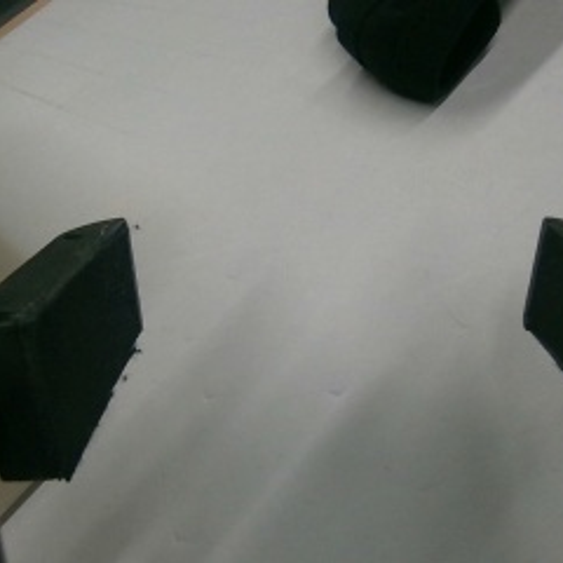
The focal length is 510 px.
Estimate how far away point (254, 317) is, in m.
0.15
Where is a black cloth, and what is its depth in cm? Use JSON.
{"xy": [414, 36], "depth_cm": 16.6}
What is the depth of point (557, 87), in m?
0.17
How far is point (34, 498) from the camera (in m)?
0.14
